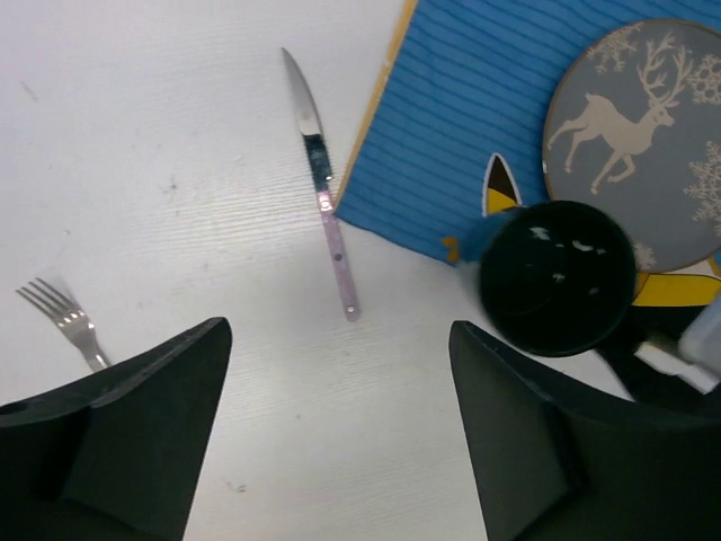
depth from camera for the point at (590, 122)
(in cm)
~37.7cm
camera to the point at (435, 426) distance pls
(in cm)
~40.6cm
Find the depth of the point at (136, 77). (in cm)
~35.5cm
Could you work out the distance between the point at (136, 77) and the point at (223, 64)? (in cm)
~7.1cm
